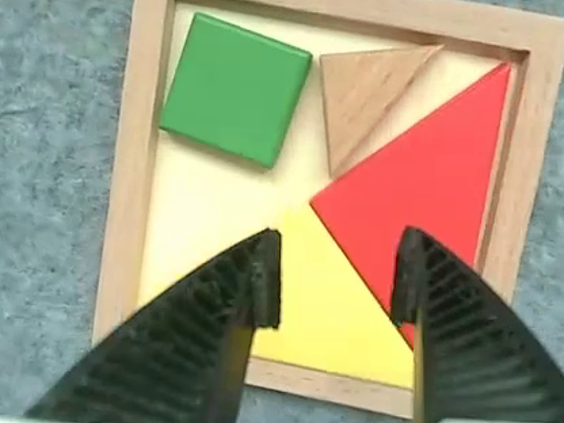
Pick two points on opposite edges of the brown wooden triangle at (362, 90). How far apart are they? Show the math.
Actual size: about 2.3 cm
Opposite edges: (322, 58), (387, 111)
Apparent size = sqrt((387 - 322)^2 + (111 - 58)^2) = 84 px
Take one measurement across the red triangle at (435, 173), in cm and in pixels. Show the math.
Actual size: about 3.5 cm
Opposite edges: (406, 132), (478, 234)
Apparent size = sqrt((478 - 406)^2 + (234 - 132)^2) = 125 px
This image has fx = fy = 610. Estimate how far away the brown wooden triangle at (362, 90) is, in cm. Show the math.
Depth = focal length * actual size / apparent size = 610 * 2.3 / 84 = 16.7 cm
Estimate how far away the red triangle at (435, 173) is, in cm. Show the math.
Depth = focal length * actual size / apparent size = 610 * 3.5 / 125 = 17.1 cm
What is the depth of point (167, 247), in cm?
18.8
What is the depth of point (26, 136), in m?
0.19
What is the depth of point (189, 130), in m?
0.17
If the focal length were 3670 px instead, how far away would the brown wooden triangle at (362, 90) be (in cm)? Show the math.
Depth = focal length * actual size / apparent size = 3670 * 2.3 / 84 = 100.5 cm
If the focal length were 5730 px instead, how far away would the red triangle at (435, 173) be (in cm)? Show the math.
Depth = focal length * actual size / apparent size = 5730 * 3.5 / 125 = 160.4 cm
